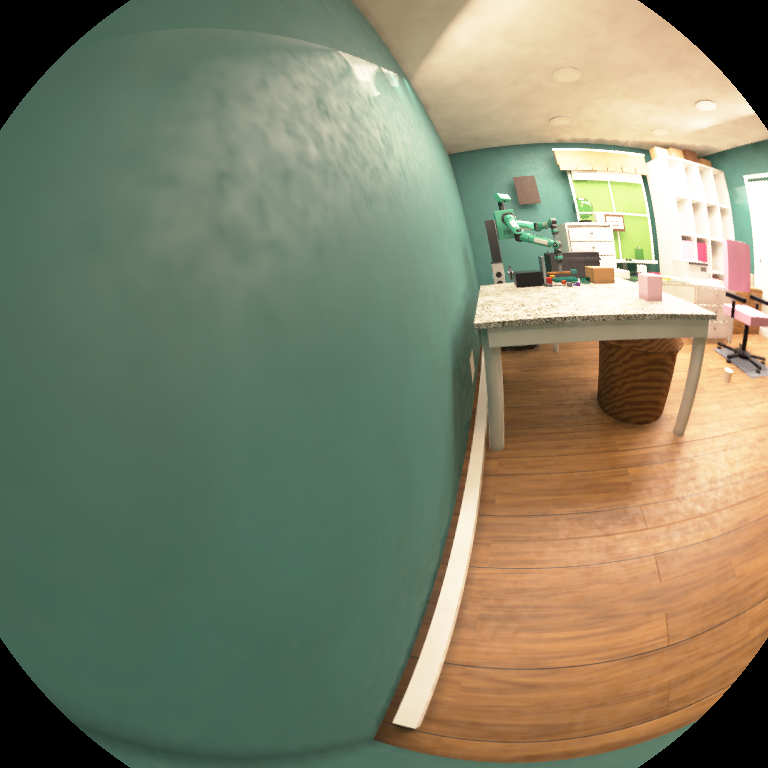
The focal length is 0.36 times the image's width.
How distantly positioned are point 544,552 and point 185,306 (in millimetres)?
1303

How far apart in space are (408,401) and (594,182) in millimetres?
5157

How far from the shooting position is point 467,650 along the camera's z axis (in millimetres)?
596

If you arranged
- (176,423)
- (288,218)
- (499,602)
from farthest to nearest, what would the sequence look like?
(499,602) > (288,218) > (176,423)

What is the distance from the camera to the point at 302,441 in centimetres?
32.0

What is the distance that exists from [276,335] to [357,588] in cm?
43.5

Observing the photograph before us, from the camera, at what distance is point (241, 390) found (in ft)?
0.80

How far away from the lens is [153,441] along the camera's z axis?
0.15 meters

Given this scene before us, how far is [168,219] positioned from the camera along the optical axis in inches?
6.16

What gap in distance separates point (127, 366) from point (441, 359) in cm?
101.1

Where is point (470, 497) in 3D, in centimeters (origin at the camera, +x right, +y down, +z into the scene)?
(39.4, 51.7, 115.0)

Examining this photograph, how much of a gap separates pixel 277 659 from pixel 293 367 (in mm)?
382

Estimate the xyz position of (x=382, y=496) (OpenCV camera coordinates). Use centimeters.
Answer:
(-0.3, 22.0, 51.3)

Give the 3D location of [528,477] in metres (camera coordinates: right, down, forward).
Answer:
(0.756, 0.489, 1.260)

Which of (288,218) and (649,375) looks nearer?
(288,218)

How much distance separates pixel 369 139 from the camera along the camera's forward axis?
21.66 inches

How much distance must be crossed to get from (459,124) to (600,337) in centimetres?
352.4

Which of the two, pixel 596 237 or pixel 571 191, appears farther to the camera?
pixel 571 191

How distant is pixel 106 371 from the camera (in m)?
0.12

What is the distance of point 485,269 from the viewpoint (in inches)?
170.26

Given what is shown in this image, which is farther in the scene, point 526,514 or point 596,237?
point 596,237

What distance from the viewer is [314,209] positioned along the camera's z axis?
351 mm

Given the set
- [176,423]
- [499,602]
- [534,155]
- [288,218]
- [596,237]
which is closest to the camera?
[176,423]
